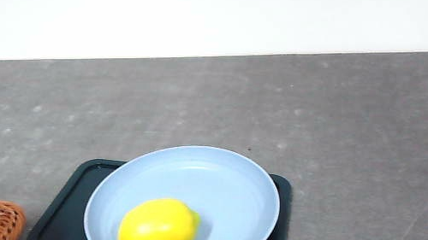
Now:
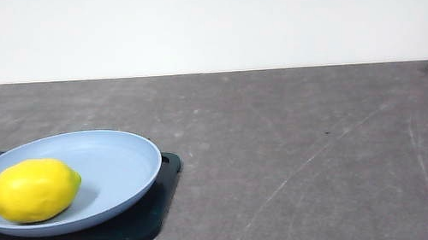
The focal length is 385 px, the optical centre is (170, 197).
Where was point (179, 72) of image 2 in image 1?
[271, 51]
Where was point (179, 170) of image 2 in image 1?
[289, 198]
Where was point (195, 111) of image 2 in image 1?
[296, 112]
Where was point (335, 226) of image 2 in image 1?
out of view
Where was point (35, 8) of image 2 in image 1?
out of view
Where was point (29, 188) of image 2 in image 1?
[158, 236]
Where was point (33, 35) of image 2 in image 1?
[117, 9]
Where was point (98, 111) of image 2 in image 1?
[189, 105]
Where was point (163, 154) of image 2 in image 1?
[271, 176]
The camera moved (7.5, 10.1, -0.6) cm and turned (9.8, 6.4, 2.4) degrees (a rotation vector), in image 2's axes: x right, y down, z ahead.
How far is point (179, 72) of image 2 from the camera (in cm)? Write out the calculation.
Same point in image 1: (271, 51)
Lens distortion: small
Without the rotation = (271, 51) rotated by (-9.8, -6.4, -2.4) degrees = (218, 122)
Parallax in y = 122 - 72 = 50 px
Pixels from centre = 122 - 197 = -75 px
Depth = (focal length × move down - pixels from centre × move ahead) / parallax = (385 × 10.1 - (-75) × (-0.6)) / 50 = (3888.5 - 45) / 50 = 3843.5 / 50 = 76.9 cm
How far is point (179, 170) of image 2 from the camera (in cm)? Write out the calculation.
Same point in image 1: (289, 198)
Lens distortion: small
Without the rotation = (289, 198) rotated by (-9.8, -6.4, -2.4) degrees = (246, 260)
Parallax in y = 260 - 170 = 90 px
Pixels from centre = 260 - 197 = 63 px
Depth = (focal length × move down - pixels from centre × move ahead) / parallax = (385 × 10.1 - 63 × (-0.6)) / 90 = (3888.5 - (-37.8)) / 90 = 3926.3 / 90 = 43.6 cm
